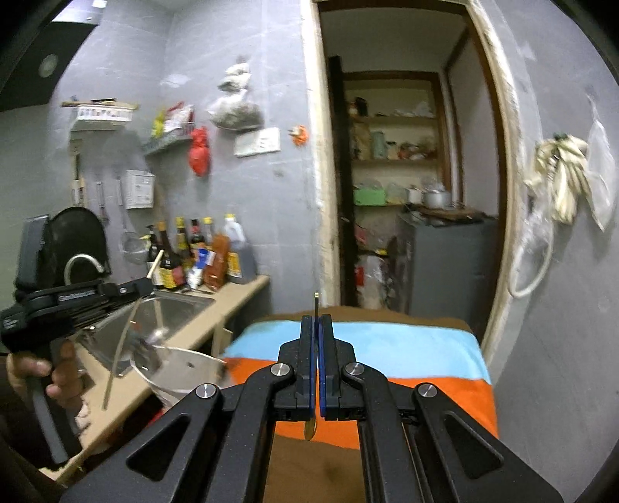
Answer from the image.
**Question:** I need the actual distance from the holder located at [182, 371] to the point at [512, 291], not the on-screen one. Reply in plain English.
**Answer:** Around 918 mm, point to point.

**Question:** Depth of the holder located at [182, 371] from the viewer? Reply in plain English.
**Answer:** Looks like 308 mm.

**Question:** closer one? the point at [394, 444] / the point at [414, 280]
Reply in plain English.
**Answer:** The point at [394, 444] is the nearer one.

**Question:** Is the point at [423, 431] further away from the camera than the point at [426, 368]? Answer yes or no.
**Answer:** No

